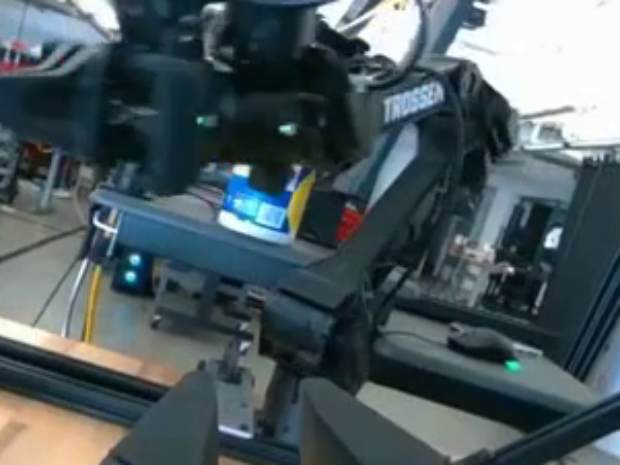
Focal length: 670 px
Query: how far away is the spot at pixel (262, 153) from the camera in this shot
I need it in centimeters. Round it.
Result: Approximately 42 cm.
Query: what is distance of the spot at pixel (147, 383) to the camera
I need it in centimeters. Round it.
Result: Maybe 59 cm.
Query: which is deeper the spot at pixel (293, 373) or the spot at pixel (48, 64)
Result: The spot at pixel (293, 373) is further away.
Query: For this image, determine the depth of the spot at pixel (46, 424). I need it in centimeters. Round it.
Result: Maybe 48 cm.
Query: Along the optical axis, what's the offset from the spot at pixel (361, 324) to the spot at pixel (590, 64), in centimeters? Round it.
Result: The spot at pixel (590, 64) is 398 cm farther back.
